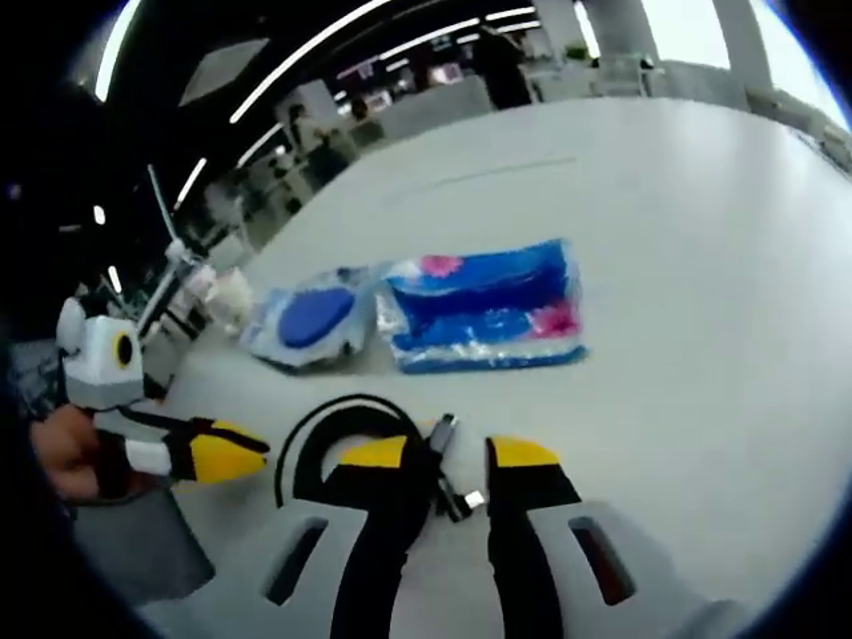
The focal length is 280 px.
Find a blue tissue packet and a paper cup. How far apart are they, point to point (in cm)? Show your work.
Blue tissue packet: at (486, 320), depth: about 17.9 cm
Paper cup: at (233, 296), depth: about 28.6 cm
Gap across the image: about 28.8 cm
Depth gap = 28.6 - 17.9 = 10.7 cm
Total distance = sqrt(gap across the image^2 + depth gap^2) = sqrt(28.8^2 + 10.7^2) = 30.7 cm
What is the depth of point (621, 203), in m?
0.220
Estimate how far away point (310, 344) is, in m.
0.243
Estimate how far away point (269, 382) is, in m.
0.244
